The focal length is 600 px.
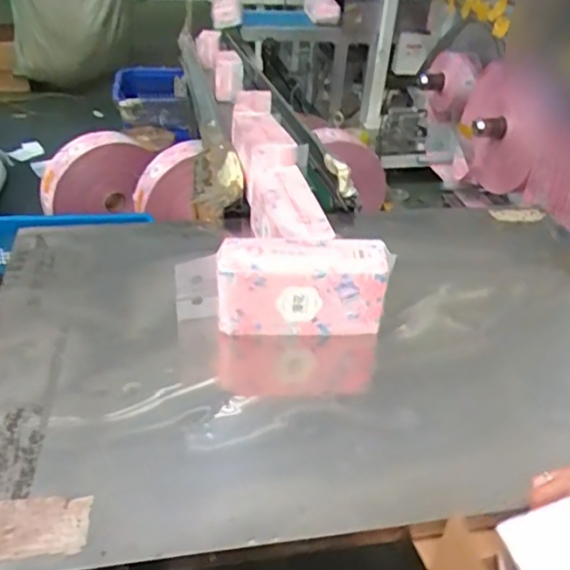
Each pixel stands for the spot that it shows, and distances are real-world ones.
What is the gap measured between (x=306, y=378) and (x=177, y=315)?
9.64 inches

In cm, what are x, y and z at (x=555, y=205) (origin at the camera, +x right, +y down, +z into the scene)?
(98.8, -29.2, 219.0)

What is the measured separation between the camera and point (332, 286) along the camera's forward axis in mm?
930

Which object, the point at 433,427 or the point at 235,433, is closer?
the point at 235,433

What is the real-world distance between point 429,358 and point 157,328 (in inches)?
18.12

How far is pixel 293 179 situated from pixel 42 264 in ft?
1.66

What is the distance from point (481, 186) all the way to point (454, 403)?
200.1cm

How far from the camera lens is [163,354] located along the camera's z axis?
1013mm

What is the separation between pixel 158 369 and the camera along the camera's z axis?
3.328 feet

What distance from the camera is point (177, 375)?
101.8cm

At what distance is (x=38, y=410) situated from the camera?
822mm

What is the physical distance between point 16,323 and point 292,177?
1.810ft

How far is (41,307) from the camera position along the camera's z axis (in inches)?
41.17

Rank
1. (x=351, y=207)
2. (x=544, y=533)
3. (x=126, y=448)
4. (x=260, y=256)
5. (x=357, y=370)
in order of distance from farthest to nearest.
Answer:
(x=351, y=207), (x=357, y=370), (x=260, y=256), (x=126, y=448), (x=544, y=533)

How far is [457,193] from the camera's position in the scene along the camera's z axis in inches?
112.10

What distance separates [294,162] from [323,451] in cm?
62.1

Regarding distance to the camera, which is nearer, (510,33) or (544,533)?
(544,533)

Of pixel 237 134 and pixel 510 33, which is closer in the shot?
pixel 237 134

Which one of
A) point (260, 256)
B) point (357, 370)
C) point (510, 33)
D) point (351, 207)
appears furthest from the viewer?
point (510, 33)

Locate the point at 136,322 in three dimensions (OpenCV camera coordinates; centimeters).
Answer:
(-25.3, 6.3, 102.3)

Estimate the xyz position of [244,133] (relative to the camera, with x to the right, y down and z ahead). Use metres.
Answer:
(-0.094, -0.349, 1.381)

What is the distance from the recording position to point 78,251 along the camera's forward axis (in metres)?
1.20

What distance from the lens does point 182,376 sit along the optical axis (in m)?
1.02
